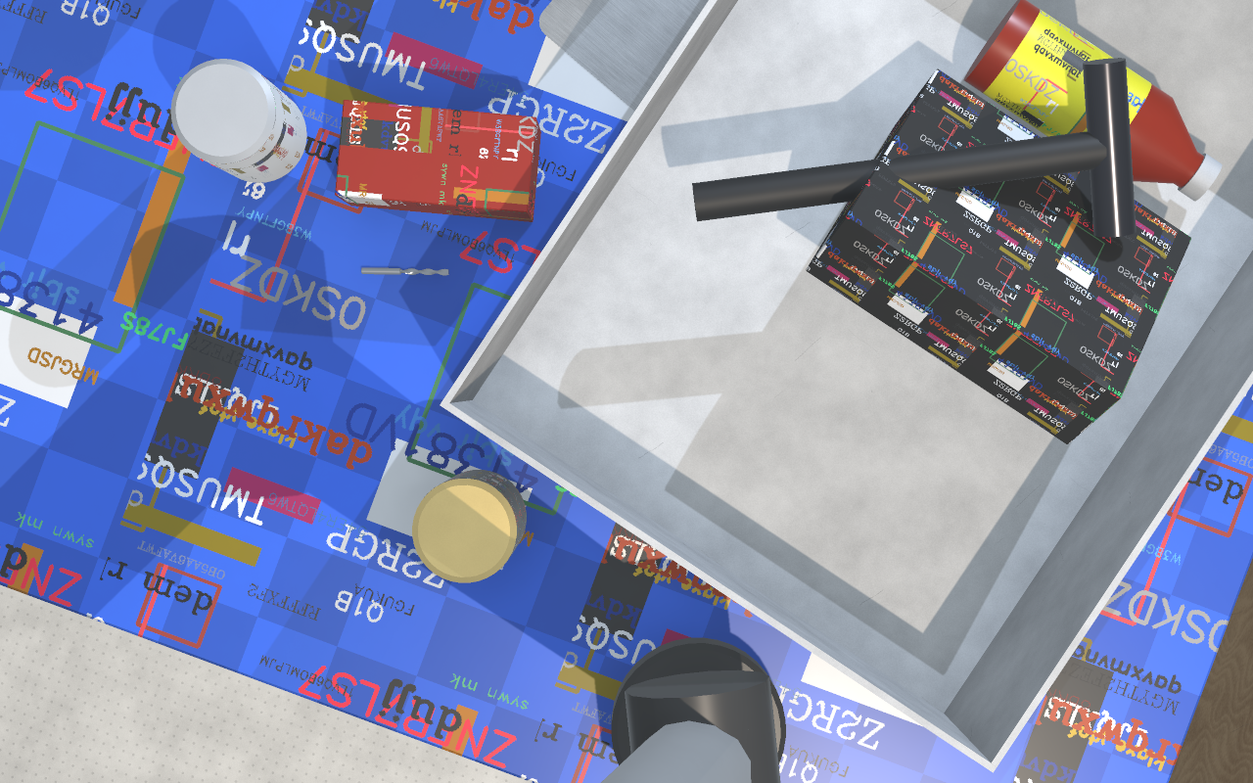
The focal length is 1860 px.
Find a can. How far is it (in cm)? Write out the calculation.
Pixel: (469, 526)
Edge pixels: (444, 481), (496, 571)
Size in pixels = √((496 - 444)² + (571 - 481)²) = 104 px
Physical size ≈ 6.5 cm
Distance from the camera = focal length × physical size / size in pixels = 1860 × 6.5 / 104 = 116.2 cm
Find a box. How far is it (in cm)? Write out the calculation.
Pixel: (1001, 268)
Edge pixels: (873, 171), (1141, 349)
Size in pixels = √((1141 - 873)² + (349 - 171)²) = 322 px
Physical size ≈ 20.3 cm
Distance from the camera = focal length × physical size / size in pixels = 1860 × 20.3 / 322 = 117.3 cm
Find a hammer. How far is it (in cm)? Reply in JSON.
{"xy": [968, 165], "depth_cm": 117.0}
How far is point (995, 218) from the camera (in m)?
1.181
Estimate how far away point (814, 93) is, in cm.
128.2
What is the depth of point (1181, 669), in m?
1.287
